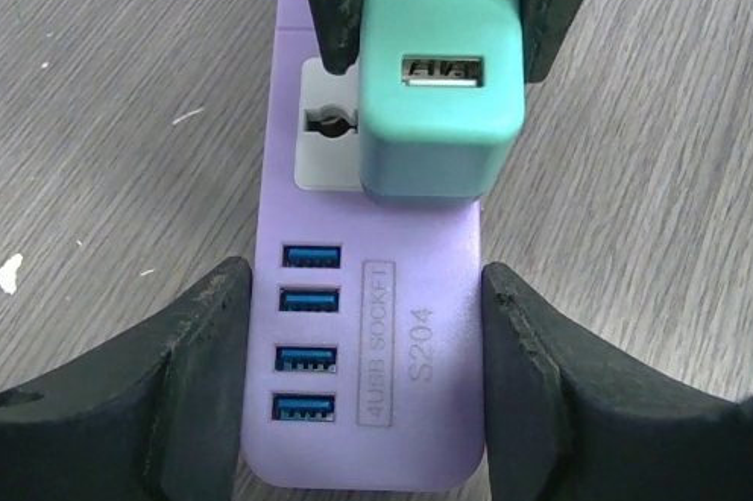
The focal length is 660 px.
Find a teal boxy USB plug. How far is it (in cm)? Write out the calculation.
Location: (441, 44)
Opposite edges: (360, 57), (521, 57)
Size in the image = 521 − 360 = 161 px
True size ≈ 2.5 cm
Distance from the camera = focal length × true size / size in the image = 660 × 2.5 / 161 = 10.2 cm
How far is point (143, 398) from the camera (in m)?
0.077
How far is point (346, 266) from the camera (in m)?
0.139
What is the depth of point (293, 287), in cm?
13.9
